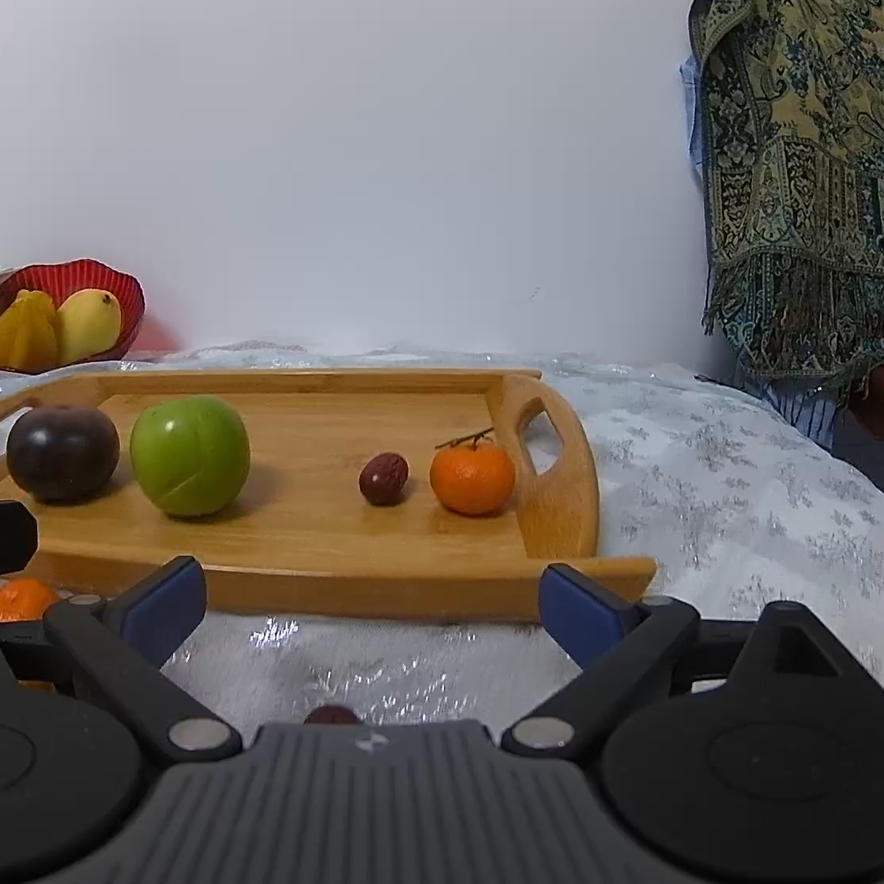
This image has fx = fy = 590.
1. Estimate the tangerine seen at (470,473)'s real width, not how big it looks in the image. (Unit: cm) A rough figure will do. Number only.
4
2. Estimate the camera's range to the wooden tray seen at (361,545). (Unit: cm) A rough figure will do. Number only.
26
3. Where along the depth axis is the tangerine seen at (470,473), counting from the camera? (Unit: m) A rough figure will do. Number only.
0.27
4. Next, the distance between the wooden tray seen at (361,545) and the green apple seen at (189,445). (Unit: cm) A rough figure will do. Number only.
9
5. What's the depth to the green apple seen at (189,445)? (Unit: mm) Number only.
251
